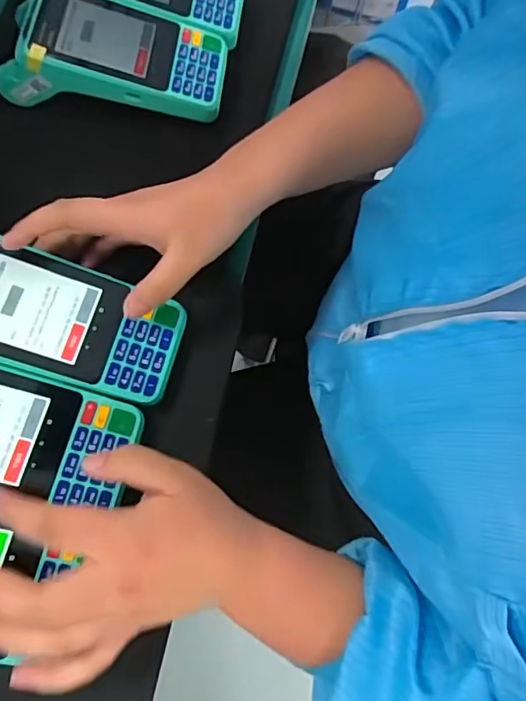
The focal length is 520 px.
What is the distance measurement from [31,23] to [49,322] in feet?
0.738

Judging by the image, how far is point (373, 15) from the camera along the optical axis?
1580 millimetres

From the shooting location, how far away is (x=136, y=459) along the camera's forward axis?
278 mm

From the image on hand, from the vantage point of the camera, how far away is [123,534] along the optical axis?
26.4 centimetres

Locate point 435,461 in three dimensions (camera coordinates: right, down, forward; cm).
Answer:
(6.9, 4.4, 21.6)

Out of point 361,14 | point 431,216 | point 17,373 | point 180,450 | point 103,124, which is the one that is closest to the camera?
point 431,216

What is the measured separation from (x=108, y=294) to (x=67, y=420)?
8.3cm

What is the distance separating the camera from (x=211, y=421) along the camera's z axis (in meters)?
0.386

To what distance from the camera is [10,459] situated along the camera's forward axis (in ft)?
0.989

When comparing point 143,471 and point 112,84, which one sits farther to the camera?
point 112,84

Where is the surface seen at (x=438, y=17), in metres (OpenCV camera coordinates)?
(0.113, -0.216, 0.326)

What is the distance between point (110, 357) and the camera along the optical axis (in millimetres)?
328

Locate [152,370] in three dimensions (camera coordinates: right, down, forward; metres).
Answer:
(-0.072, 0.012, 0.336)

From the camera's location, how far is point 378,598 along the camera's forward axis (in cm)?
28.9

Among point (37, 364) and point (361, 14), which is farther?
point (361, 14)

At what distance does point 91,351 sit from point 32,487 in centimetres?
8.5

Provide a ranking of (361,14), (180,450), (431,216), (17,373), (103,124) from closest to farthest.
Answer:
(431,216) < (17,373) < (180,450) < (103,124) < (361,14)

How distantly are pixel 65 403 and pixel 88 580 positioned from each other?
106 millimetres

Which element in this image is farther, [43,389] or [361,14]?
[361,14]

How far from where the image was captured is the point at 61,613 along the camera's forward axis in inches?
9.66

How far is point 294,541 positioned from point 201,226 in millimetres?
197

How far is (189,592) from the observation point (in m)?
0.278

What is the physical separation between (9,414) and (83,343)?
5.9 cm
